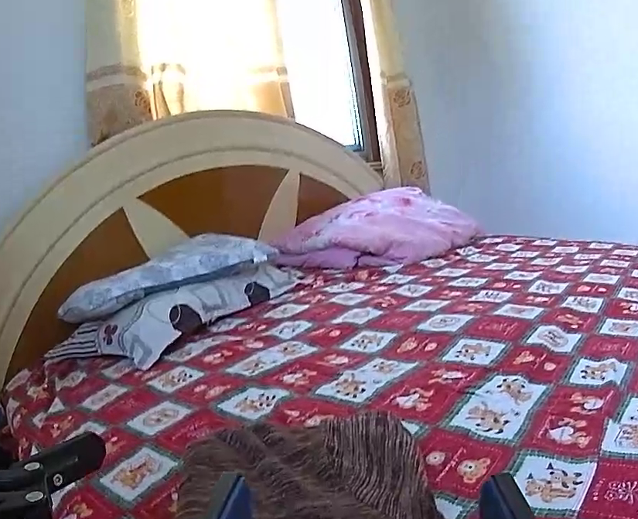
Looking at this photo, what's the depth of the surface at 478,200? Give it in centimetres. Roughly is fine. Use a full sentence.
The estimated depth of the surface at 478,200 from the camera is 248 cm.
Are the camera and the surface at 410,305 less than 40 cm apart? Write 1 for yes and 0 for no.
0
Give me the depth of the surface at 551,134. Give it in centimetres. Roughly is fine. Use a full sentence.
The camera sees the surface at 551,134 at a depth of 216 cm.
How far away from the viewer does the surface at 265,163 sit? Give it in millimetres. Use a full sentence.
The camera sees the surface at 265,163 at a depth of 1553 mm.
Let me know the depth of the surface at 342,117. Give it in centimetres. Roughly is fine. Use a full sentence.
The surface at 342,117 appears at a camera distance of 205 cm.
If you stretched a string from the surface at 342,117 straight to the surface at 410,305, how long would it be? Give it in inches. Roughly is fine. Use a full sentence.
The straight-line distance between the surface at 342,117 and the surface at 410,305 is 52 in.
